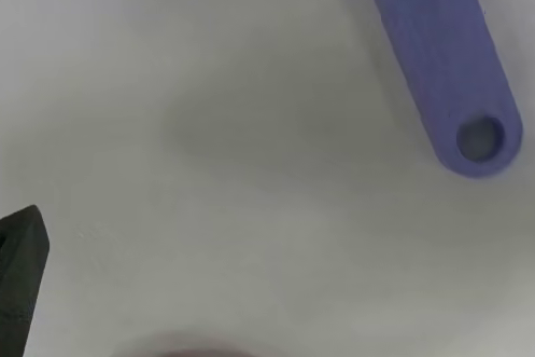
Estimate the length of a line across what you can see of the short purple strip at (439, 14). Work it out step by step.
Actual size ≈ 1.9 cm
Opposite edges: (383, 36), (477, 0)
Size in the image = √((477 - 383)² + (36 - 0)²) = 101 px
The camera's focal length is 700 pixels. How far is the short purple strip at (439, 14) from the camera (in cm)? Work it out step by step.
Distance = focal length · actual size / size in the image = 700 · 1.9 / 101 = 13.2 cm
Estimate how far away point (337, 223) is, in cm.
15.5
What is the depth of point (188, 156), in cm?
15.3
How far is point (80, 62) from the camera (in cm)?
14.9
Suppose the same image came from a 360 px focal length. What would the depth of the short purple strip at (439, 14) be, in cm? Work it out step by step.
Distance = focal length · actual size / size in the image = 360 · 1.9 / 101 = 6.8 cm
